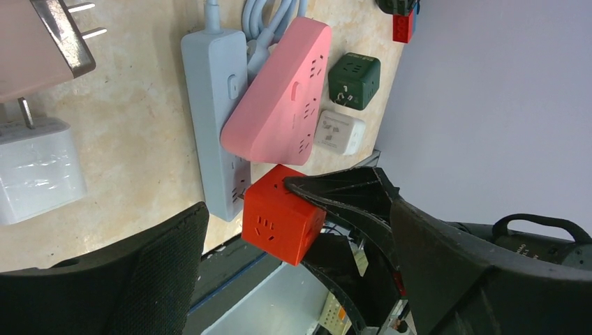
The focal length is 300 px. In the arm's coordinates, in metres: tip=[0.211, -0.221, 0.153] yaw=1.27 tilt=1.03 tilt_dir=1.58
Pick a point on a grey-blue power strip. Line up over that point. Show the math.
Grey-blue power strip: at (213, 105)
Going straight down, the gripper lands at: (131, 132)
Error right in the image ≈ 0.046 m
Error up in the image ≈ 0.013 m
Image right, in the arm's axes = (cos(yaw), sin(yaw)) = (cos(1.27), sin(1.27)) = (0.296, 0.955)
Image up, in the arm's axes = (-sin(yaw), cos(yaw)) = (-0.955, 0.296)
Move = error right × image right + error up × image up = 0.046 × (0.296, 0.955) + 0.013 × (-0.955, 0.296) = (0.001, 0.048) m
Goal = tip + move = (0.211, -0.221) + (0.001, 0.048) = (0.212, -0.173) m
Length of the move = √(0.001² + 0.048²) = 0.048 m
Already lined up (within 0.02 m)? 0.048 ≥ 0.02, so no
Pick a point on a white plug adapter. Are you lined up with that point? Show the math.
White plug adapter: at (38, 171)
Going straight down, the gripper lands at: (131, 132)
Error right in the image ≈ -0.062 m
Error up in the image ≈ 0.014 m, after correcting for the viewing angle (in raw pixels, the point is below the landing spot)
Image right, in the arm's axes = (cos(yaw), sin(yaw)) = (cos(1.27), sin(1.27)) = (0.296, 0.955)
Image up, in the arm's axes = (-sin(yaw), cos(yaw)) = (-0.955, 0.296)
Move = error right × image right + error up × image up = -0.062 × (0.296, 0.955) + 0.014 × (-0.955, 0.296) = (-0.032, -0.055) m
Goal = tip + move = (0.211, -0.221) + (-0.032, -0.055) = (0.179, -0.276) m
Length of the move = √((-0.032)² + (-0.055)²) = 0.064 m
Lined up (within 0.02 m)? 0.064 ≥ 0.02, so no
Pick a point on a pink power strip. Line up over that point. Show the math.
Pink power strip: at (279, 97)
Going straight down, the gripper lands at: (131, 132)
Error right in the image ≈ 0.084 m
Error up in the image ≈ 0.012 m
Image right, in the arm's axes = (cos(yaw), sin(yaw)) = (cos(1.27), sin(1.27)) = (0.296, 0.955)
Image up, in the arm's axes = (-sin(yaw), cos(yaw)) = (-0.955, 0.296)
Move = error right × image right + error up × image up = 0.084 × (0.296, 0.955) + 0.012 × (-0.955, 0.296) = (0.013, 0.084) m
Goal = tip + move = (0.211, -0.221) + (0.013, 0.084) = (0.224, -0.137) m
Length of the move = √(0.013² + 0.084²) = 0.085 m
Already lined up (within 0.02 m)? 0.085 ≥ 0.02, so no
